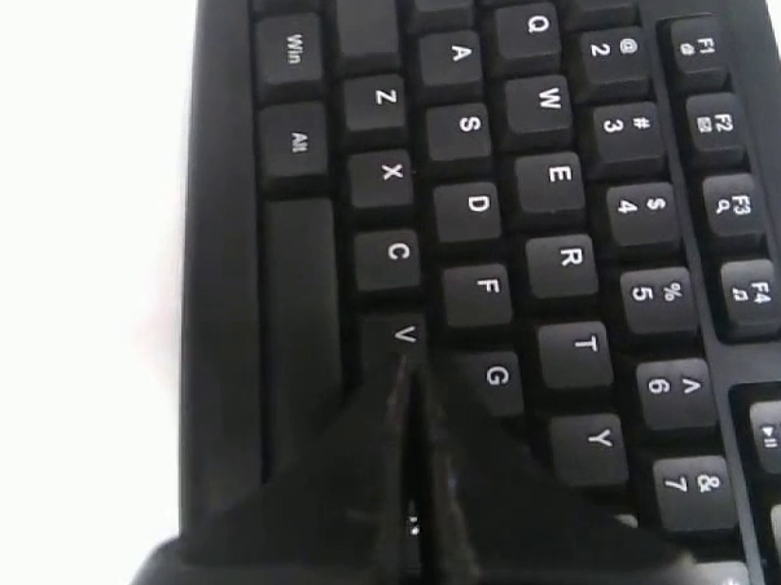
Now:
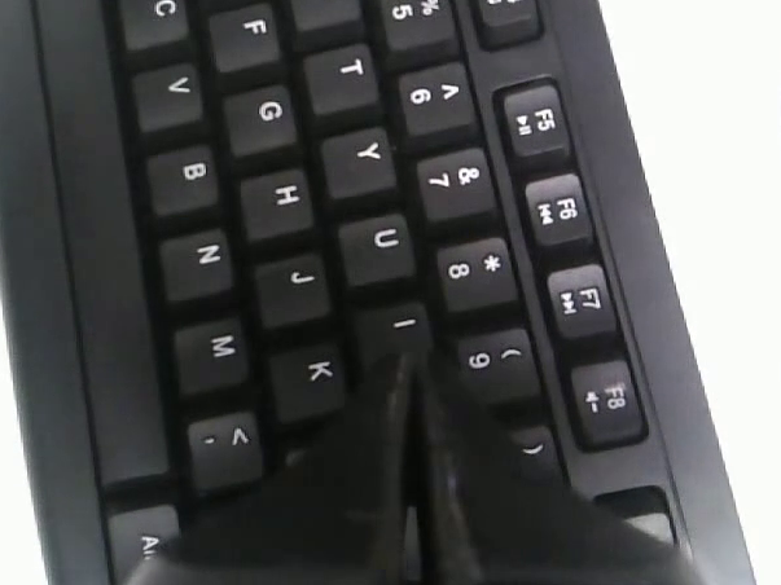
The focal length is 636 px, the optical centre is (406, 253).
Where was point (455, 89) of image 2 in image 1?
[694, 384]
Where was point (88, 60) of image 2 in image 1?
[314, 291]
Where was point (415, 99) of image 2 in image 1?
[650, 387]
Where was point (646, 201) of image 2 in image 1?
out of view
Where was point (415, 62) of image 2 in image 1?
[650, 346]
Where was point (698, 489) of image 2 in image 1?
out of view
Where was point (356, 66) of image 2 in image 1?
[590, 341]
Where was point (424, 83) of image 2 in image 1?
[661, 371]
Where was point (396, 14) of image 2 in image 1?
[635, 295]
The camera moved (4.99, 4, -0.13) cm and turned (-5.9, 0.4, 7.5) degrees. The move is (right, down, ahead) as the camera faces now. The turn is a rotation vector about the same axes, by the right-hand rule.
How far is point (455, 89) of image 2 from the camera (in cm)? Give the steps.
Same point in image 1: (694, 384)
Lens distortion: small
Without the rotation = (694, 384) rotated by (5.9, -0.4, -7.5) degrees = (695, 279)
Parallax in x = 695 - 455 = 240 px
Pixels from centre = 695 - 406 = 289 px
Depth = (focal length * move right - pixels from centre * move ahead) / parallax = (636 * 4.99 - 289 * (-0.13)) / 240 = (3173.64 - (-37.57)) / 240 = 3211.21 / 240 = 13.4 cm
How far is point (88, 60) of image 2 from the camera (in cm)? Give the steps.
Same point in image 1: (314, 291)
Lens distortion: small
Without the rotation = (314, 291) rotated by (5.9, -0.4, -7.5) degrees = (311, 238)
Parallax in x = 311 - 88 = 223 px
Pixels from centre = 311 - 406 = -95 px
Depth = (focal length * move right - pixels from centre * move ahead) / parallax = (636 * 4.99 - (-95) * (-0.13)) / 223 = (3173.64 - 12.35) / 223 = 3161.29 / 223 = 14.2 cm
